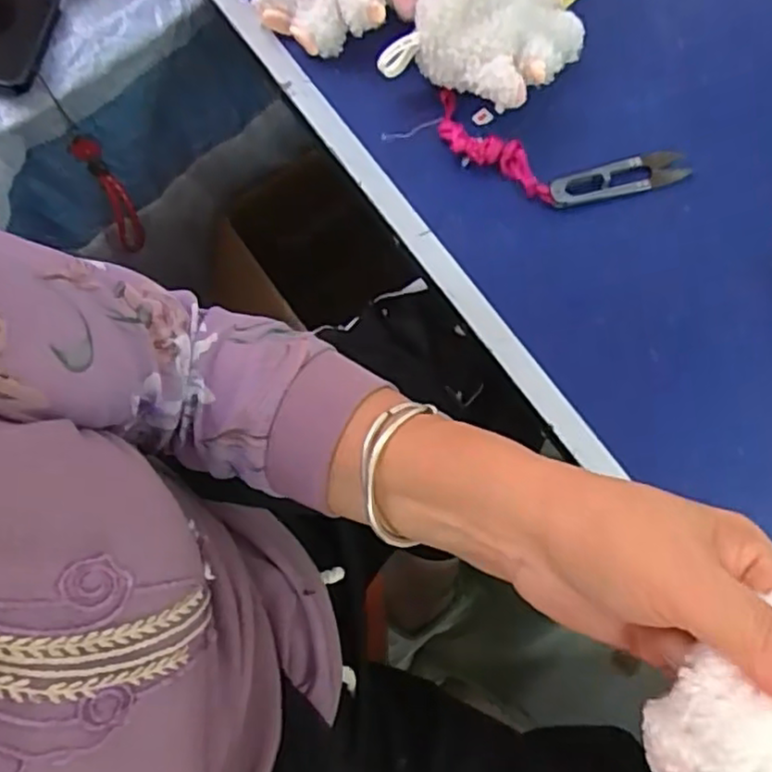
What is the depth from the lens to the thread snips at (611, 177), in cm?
45.9
